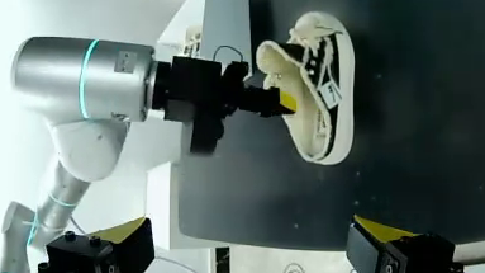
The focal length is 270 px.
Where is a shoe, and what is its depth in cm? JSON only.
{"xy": [310, 67], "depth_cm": 35.8}
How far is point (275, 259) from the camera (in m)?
1.441
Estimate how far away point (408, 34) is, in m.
0.322
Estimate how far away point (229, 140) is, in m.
0.645
